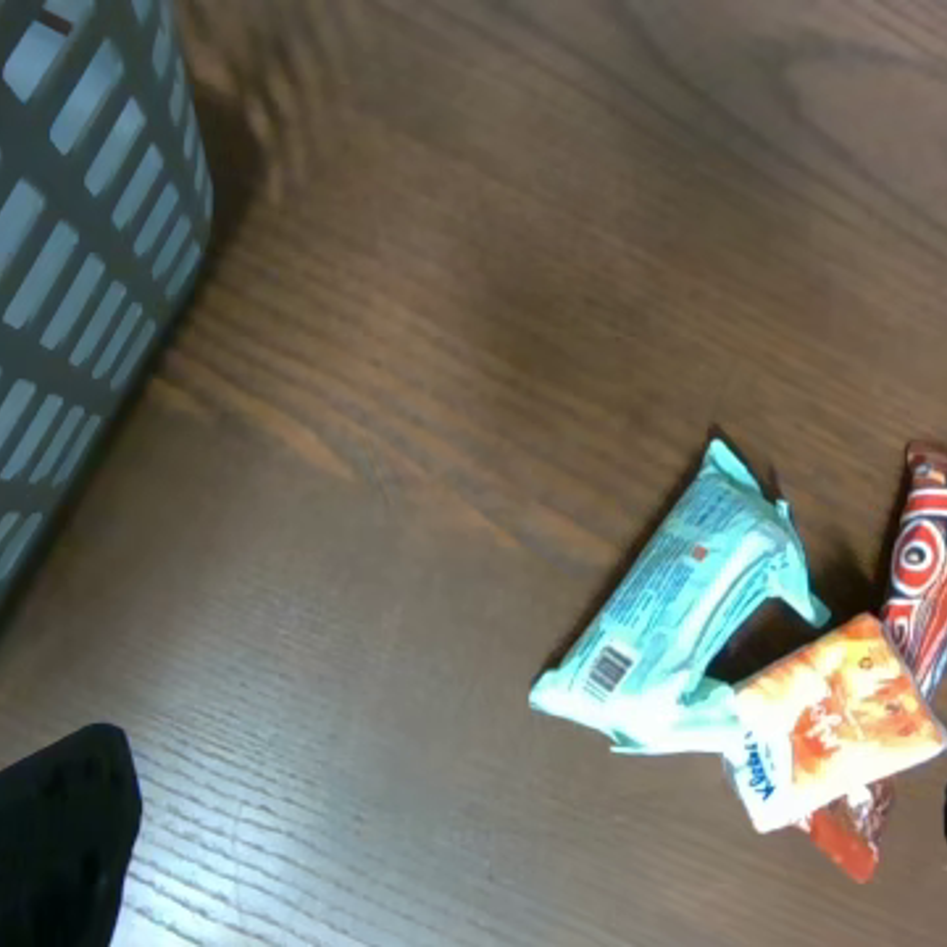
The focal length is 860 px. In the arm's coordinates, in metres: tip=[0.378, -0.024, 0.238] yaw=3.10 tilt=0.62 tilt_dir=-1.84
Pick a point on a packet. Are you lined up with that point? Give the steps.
Packet: pixel (722, 561)
Spot straight below the gripper: (429, 648)
Error right in the picture ≈ 0.104 m
Error up in the picture ≈ 0.034 m
Picture right, in the arm's axes = (cos(yaw), sin(yaw)) = (cos(3.10), sin(3.10)) = (-0.999, 0.042)
Picture up, in the arm's axes = (-sin(yaw), cos(yaw)) = (-0.042, -0.999)
Move = error right * picture right + error up * picture up = 0.104 * (-0.999, 0.042) + 0.034 * (-0.042, -0.999) = (-0.105, -0.030) m
Goal = tip + move = (0.378, -0.024) + (-0.105, -0.030) = (0.273, -0.054) m
Length of the move = sqrt((-0.105)^2 + (-0.030)^2) = 0.109 m
Lined up (within 0.02 m)? 0.109 >= 0.02, so no
